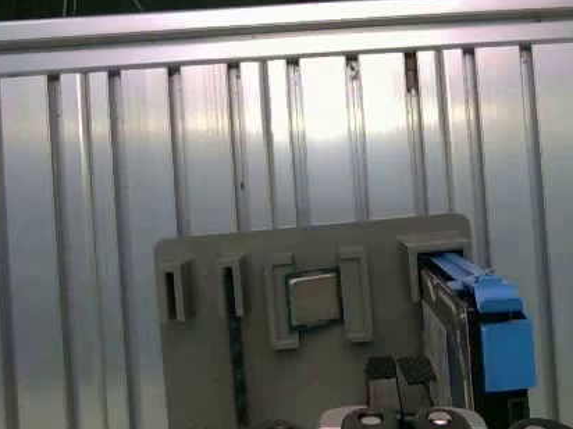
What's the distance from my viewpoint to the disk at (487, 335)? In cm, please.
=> Somewhere near 21.3 cm.
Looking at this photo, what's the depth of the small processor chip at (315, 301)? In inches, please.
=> The depth is 13.9 in.
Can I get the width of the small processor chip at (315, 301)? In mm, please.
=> 34 mm
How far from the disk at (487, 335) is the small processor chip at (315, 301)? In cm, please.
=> About 16.1 cm, straight-line.
